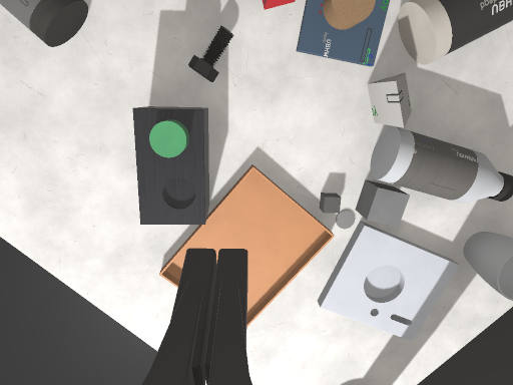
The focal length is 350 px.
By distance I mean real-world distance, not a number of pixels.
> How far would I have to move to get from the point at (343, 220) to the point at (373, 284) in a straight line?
4 inches
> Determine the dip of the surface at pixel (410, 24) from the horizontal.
90°
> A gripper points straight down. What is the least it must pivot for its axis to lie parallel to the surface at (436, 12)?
69°
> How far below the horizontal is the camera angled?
75°
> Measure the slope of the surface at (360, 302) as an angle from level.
0°
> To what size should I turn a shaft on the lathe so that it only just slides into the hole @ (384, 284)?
2 inches
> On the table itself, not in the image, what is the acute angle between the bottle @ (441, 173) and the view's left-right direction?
16°
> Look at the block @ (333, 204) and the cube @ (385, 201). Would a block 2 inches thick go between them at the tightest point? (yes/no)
no
